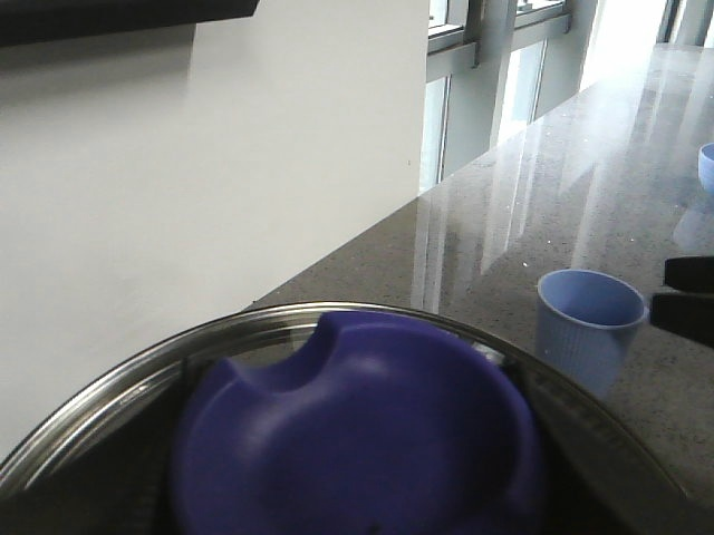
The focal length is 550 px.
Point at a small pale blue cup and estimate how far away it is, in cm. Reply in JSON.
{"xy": [591, 312], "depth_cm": 47.8}
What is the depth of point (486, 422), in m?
0.102
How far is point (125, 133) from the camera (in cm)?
41.6
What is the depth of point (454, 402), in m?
0.107
